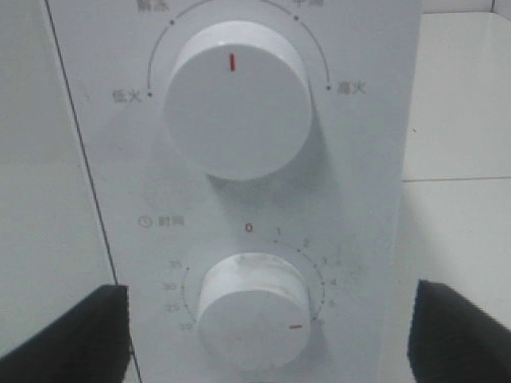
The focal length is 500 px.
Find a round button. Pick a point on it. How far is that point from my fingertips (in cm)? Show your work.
Where the fingertips would meet: pixel (270, 318), depth ≈ 12.0 cm
Round button: pixel (236, 105), depth ≈ 12.7 cm
Ahead = object depth - fingertip depth = 12.7 - 12.0 = 0.7 cm
Right of the fingertips ≈ -0.9 cm
Down from the fingertips ≈ -5.2 cm
Total distance = sqrt(ahead^2 + right^2 + down^2) = sqrt(0.7^2 + (-0.9)^2 + (-5.2)^2) = 5.3 cm
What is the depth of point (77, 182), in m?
0.159
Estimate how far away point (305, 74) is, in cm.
13.4
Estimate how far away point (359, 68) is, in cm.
13.9
